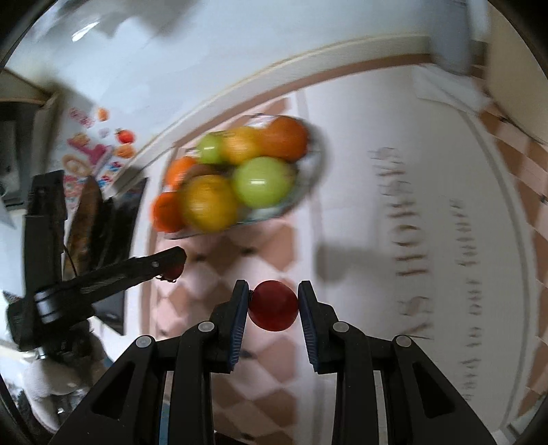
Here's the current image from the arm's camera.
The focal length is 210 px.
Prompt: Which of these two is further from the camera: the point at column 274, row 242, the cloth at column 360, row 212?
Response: the point at column 274, row 242

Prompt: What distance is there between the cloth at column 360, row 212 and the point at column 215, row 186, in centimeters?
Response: About 14.3 cm apart.

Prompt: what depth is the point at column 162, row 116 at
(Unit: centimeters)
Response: The point at column 162, row 116 sits about 38.0 cm away.

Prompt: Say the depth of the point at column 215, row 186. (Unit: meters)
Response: Looks like 0.195 m.

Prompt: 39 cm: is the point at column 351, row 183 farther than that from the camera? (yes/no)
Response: no

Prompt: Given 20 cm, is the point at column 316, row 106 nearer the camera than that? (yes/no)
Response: no

